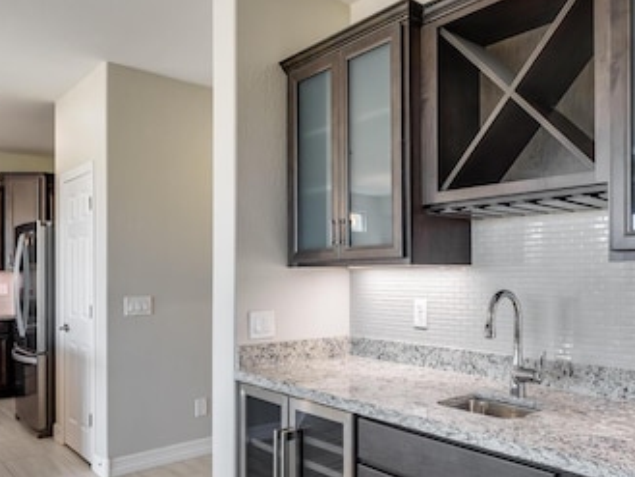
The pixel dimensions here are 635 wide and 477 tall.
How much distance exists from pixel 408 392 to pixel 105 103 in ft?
9.94

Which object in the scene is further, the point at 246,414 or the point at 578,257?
the point at 246,414

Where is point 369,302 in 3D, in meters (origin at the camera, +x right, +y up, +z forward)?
(0.26, -0.31, 2.79)

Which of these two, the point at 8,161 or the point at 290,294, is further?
the point at 8,161

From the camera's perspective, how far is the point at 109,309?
3957 mm

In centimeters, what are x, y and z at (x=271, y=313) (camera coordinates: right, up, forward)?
(-19, -34, 264)

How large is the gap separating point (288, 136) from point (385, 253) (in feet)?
2.79

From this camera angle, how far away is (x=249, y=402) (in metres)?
2.44

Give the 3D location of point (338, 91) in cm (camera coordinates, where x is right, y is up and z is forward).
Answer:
(10, 61, 248)

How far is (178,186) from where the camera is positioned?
435cm

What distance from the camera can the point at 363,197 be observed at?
2.35 metres

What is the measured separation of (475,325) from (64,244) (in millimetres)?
3559

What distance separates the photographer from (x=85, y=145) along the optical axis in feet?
14.4

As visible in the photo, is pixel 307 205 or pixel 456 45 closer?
pixel 456 45

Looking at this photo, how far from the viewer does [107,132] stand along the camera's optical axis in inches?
159

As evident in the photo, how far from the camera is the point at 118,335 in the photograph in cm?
399

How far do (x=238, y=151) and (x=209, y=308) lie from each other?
2063mm

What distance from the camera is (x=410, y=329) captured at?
2.57m

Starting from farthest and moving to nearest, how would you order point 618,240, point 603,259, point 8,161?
point 8,161
point 603,259
point 618,240

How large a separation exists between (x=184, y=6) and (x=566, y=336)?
2547mm

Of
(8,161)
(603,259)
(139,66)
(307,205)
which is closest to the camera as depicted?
(603,259)

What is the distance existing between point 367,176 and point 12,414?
4894 millimetres

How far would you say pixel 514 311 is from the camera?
2.07m
